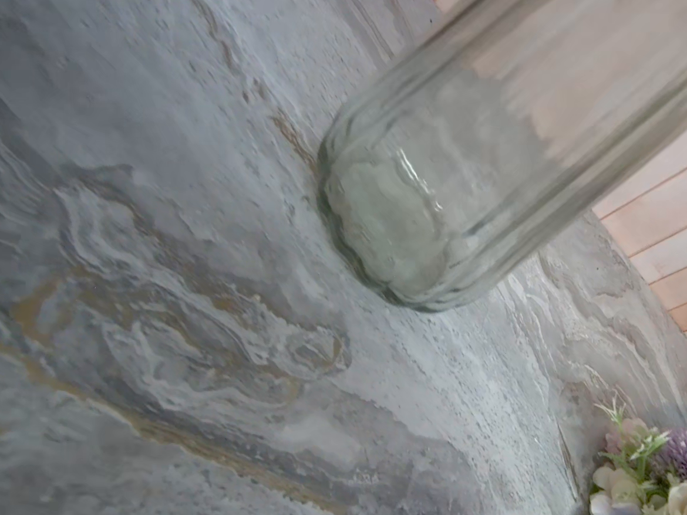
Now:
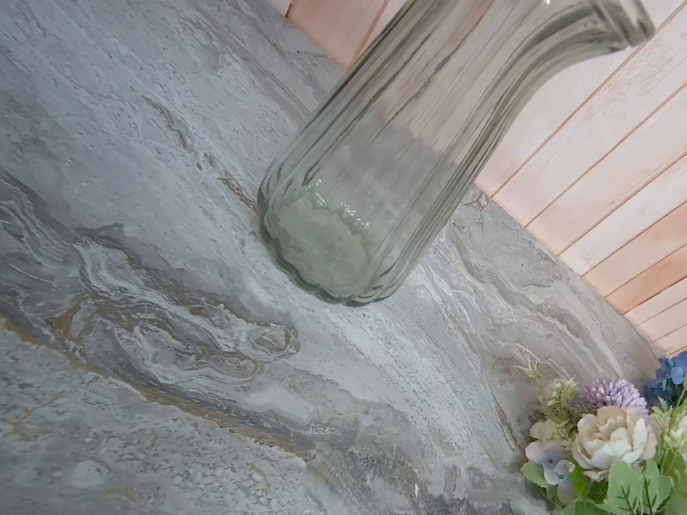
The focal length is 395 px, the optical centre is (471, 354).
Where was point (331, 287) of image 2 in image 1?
[400, 285]
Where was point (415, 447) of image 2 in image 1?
[473, 499]
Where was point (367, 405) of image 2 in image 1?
[424, 443]
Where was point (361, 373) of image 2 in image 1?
[421, 399]
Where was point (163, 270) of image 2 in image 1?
[183, 240]
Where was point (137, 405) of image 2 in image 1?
[125, 443]
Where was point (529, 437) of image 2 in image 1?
[593, 484]
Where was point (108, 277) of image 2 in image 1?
[103, 245]
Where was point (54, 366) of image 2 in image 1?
[4, 380]
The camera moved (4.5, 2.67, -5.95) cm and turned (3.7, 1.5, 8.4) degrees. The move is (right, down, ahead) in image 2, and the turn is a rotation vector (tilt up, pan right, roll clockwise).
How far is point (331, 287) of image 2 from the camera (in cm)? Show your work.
Match in image 1: (400, 285)
Lens distortion: small
With the camera's turn undone = (400, 285) rotated by (-3.7, -1.5, -8.4) degrees = (382, 322)
Parallax in x = 382 - 331 = 51 px
Pixels from centre = 382 - 471 = -89 px
Depth = (focal length * move right - pixels from centre * move ahead) / parallax = (395 * 4.5 - (-89) * (-5.95)) / 51 = (1777.5 - 529.55) / 51 = 1247.95 / 51 = 24.5 cm
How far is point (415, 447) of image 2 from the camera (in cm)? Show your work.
Match in image 1: (473, 499)
Lens distortion: small, but non-square pixels can throw off triangulation
Depth: about 26.5 cm
